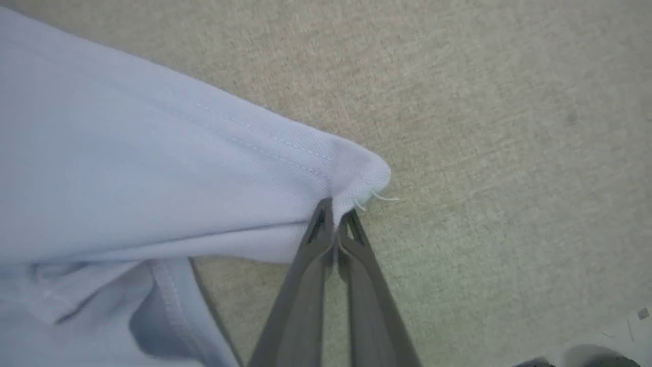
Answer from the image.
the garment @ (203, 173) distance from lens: 10 centimetres
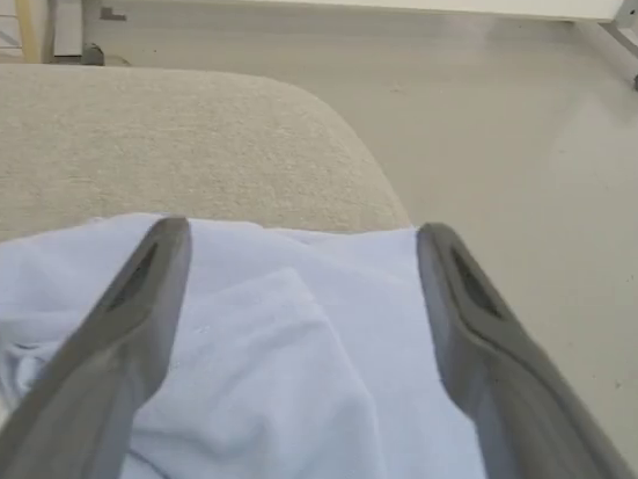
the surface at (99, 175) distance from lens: 28 centimetres
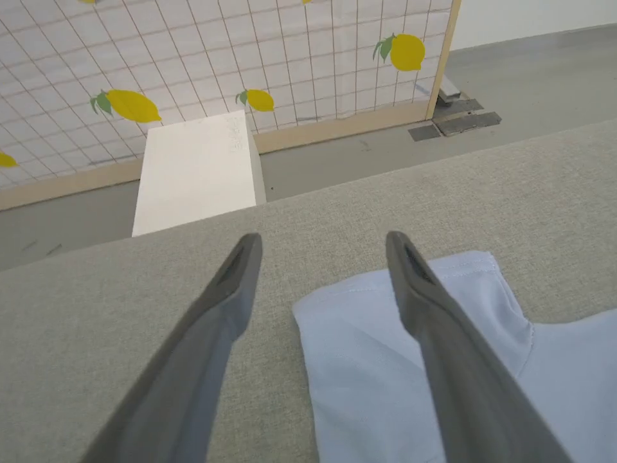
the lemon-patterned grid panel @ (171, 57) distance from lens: 54 centimetres
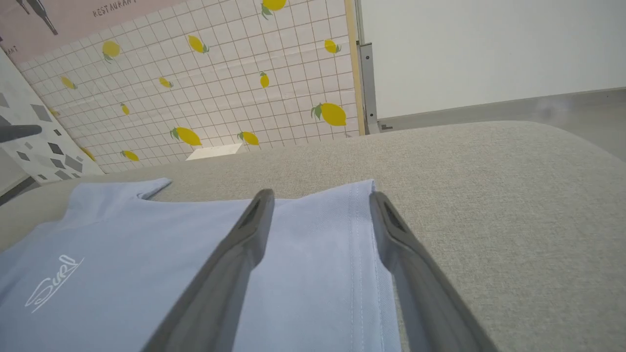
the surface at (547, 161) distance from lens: 24 centimetres
